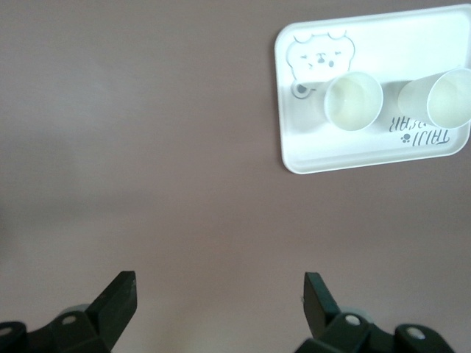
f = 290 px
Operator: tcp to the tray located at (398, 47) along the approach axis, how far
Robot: 281 millimetres
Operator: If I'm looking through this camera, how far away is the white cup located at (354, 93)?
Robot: 438 millimetres
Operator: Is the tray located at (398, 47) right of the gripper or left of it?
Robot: right
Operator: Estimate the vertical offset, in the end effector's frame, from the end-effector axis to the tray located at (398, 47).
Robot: up: 237 millimetres
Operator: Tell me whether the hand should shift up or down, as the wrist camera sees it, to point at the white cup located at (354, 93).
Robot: up
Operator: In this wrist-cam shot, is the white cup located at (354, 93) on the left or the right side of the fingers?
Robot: right
